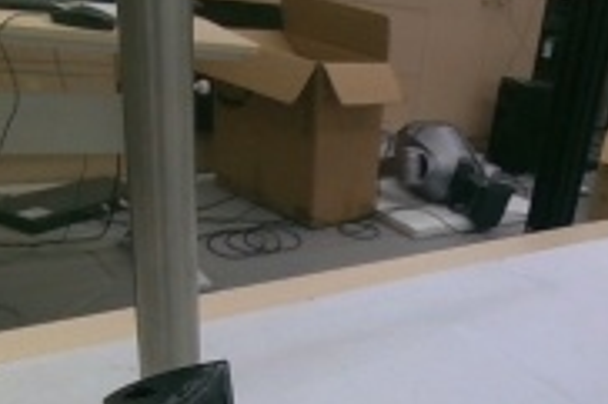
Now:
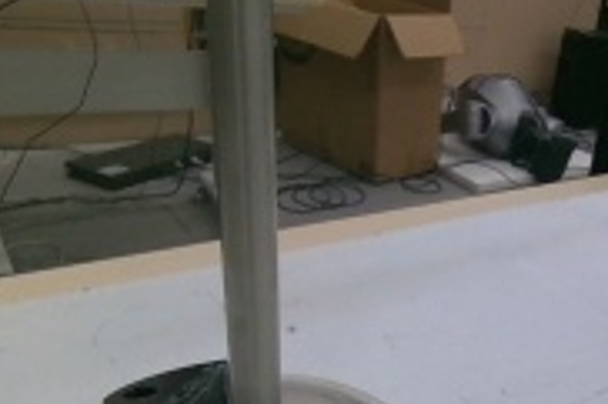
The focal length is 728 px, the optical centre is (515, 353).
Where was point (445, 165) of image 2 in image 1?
[384, 210]
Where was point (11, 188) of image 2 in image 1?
out of view
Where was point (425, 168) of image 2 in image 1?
[363, 213]
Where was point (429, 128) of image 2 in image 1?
[366, 173]
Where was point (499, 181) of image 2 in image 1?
[438, 228]
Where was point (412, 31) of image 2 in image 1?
[349, 78]
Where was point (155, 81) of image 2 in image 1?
[81, 124]
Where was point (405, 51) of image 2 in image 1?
[343, 98]
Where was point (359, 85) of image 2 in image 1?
[295, 130]
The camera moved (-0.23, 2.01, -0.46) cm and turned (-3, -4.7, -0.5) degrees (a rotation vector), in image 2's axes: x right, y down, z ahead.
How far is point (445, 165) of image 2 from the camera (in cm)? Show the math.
Match in image 1: (384, 210)
Lens distortion: small
With the camera's turn undone = (384, 210) rotated by (3, 4.7, 0.5) degrees = (445, 171)
Shift in y = 171 - 165 = 6 px, too small to triangulate
Depth by eye ≈ 251.9 cm
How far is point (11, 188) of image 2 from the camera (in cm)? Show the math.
Match in image 1: out of view, so can't triangulate
Depth by eye ≈ 193.6 cm
